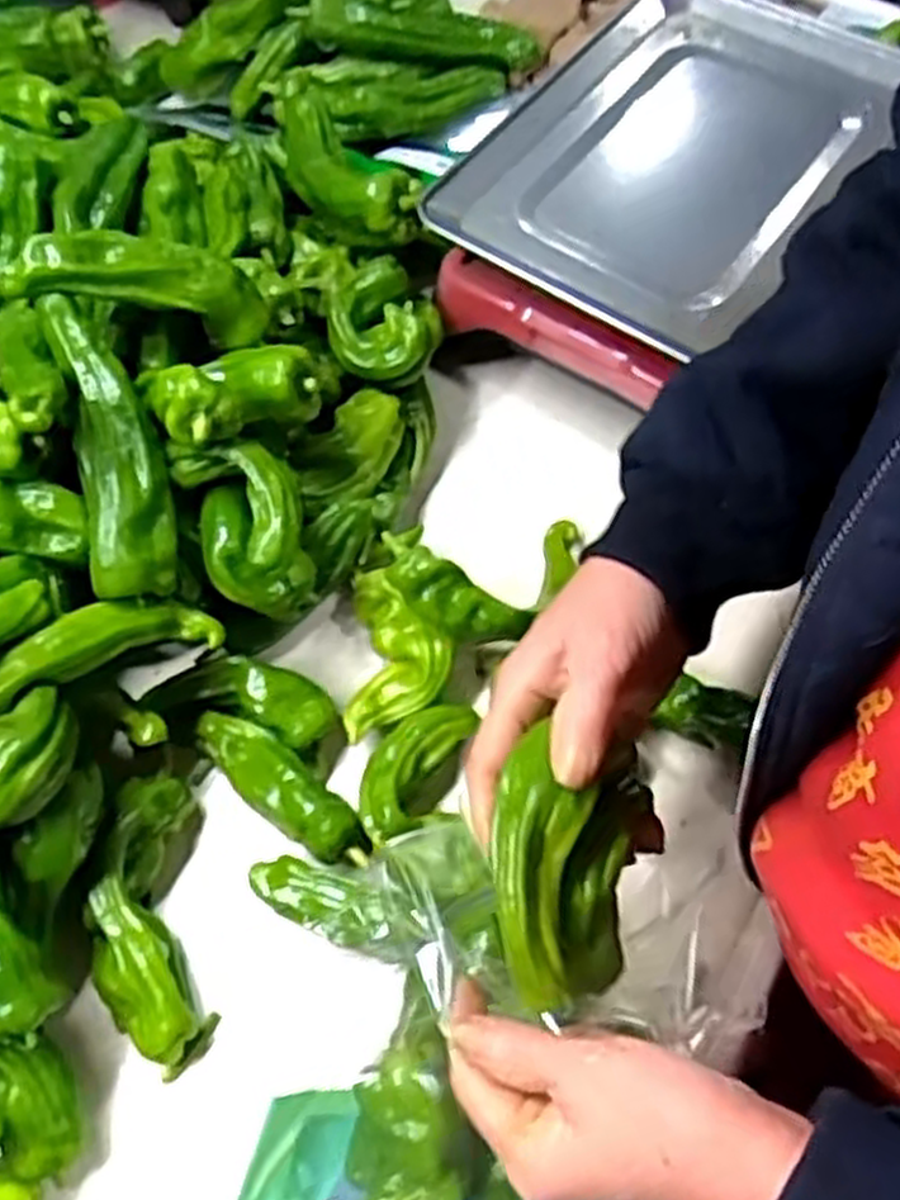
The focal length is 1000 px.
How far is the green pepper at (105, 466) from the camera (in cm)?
51.6
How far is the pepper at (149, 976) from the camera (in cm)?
50.5
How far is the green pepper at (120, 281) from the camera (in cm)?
53.8
